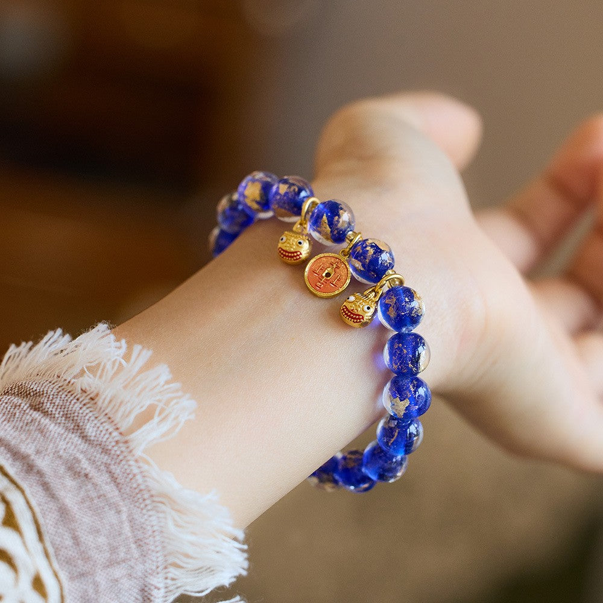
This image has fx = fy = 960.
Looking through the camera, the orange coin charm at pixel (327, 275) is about 8.2 inches away.
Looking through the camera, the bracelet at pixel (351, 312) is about 8.1 inches away.
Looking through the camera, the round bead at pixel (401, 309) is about 7.9 inches away.
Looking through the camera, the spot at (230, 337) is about 8.0 inches away.
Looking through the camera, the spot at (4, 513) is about 6.9 inches away.
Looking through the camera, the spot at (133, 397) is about 7.5 inches away.
